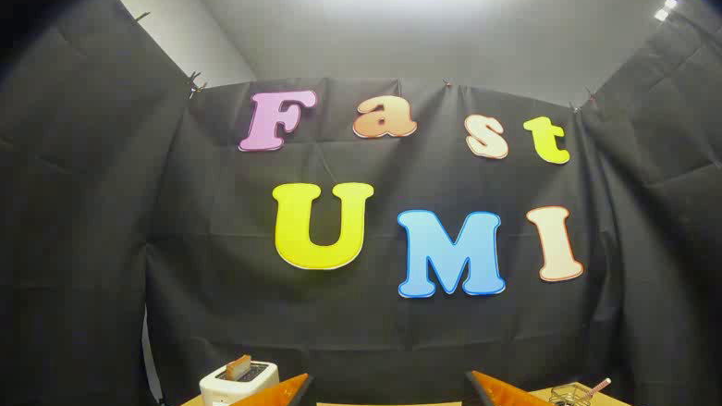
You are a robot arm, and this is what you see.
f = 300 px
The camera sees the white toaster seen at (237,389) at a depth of 41 centimetres.
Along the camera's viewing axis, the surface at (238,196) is 95 centimetres out.
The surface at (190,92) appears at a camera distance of 113 centimetres.
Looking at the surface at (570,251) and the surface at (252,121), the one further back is the surface at (252,121).
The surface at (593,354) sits 68 centimetres from the camera.
